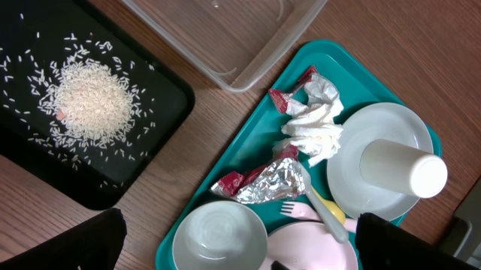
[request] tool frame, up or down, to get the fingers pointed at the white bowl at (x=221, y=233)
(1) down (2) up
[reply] 1
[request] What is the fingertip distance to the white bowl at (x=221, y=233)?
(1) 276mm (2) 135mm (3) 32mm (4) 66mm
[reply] 1
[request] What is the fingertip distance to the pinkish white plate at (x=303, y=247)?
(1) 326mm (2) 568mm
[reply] 1
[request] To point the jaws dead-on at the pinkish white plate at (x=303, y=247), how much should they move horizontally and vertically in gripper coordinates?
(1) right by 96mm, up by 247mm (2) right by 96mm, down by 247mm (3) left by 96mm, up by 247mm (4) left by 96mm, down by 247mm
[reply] 2
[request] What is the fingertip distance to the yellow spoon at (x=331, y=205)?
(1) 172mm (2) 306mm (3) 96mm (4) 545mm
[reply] 2
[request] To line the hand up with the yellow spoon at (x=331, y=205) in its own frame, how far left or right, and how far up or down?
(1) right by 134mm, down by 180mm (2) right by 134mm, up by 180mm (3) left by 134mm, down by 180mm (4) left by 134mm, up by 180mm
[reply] 1
